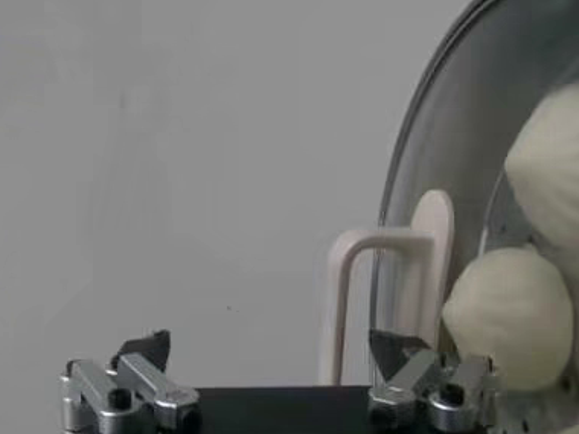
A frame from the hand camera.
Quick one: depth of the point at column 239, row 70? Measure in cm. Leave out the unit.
56.1
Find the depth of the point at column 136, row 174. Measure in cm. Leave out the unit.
55.6
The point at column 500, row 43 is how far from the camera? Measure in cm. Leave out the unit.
26.8
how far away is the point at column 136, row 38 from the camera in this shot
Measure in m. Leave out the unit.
0.553
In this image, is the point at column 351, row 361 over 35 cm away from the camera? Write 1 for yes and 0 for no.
1
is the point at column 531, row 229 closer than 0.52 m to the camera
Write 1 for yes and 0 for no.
1
